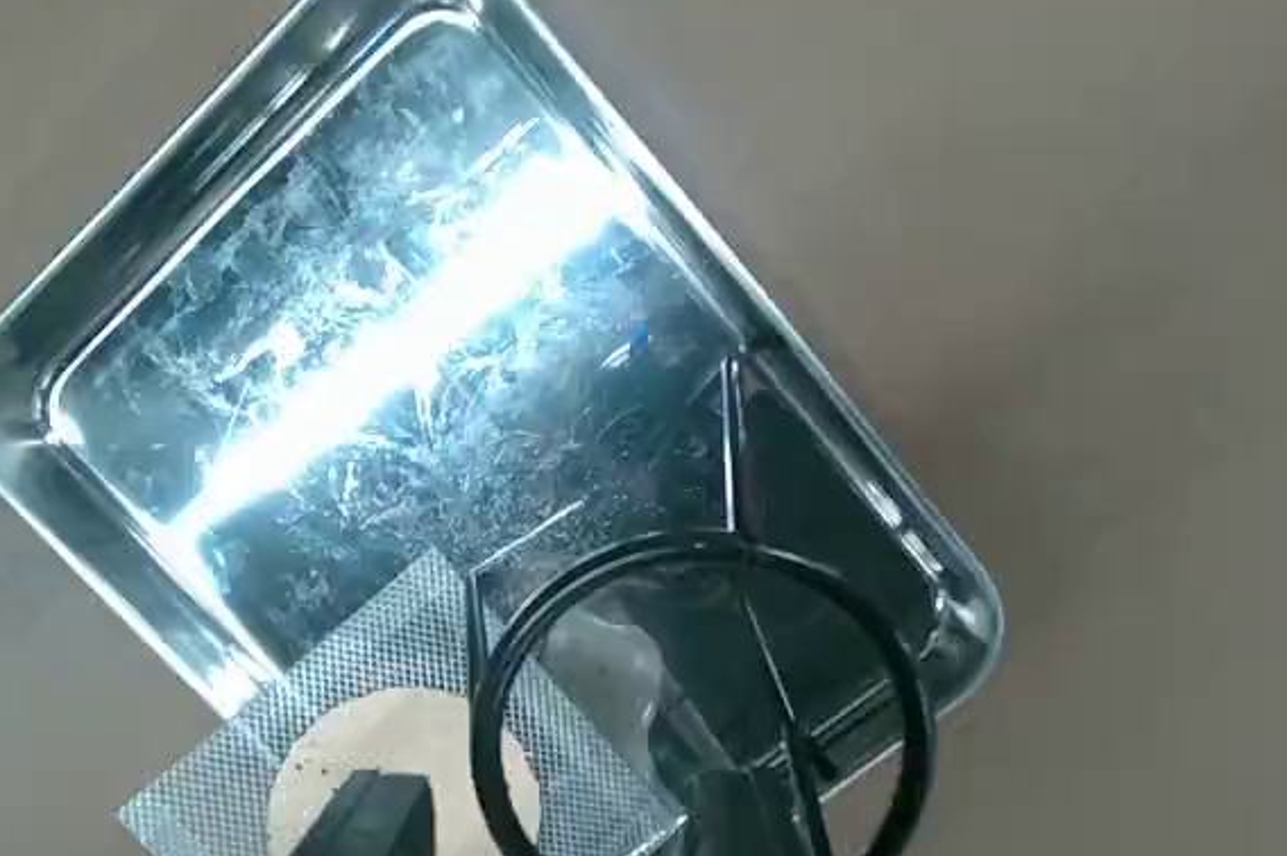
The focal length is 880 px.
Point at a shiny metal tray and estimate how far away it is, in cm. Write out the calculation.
Location: (402, 311)
Edge pixels: (205, 697), (734, 261)
Size in pixels = √((734 - 205)² + (697 - 261)²) = 686 px
Real size ≈ 20.9 cm
Depth = focal length · real size / size in pixels = 880 · 20.9 / 686 = 26.8 cm
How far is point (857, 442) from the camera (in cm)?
25.8
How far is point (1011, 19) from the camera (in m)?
0.236
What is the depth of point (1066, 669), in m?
0.276
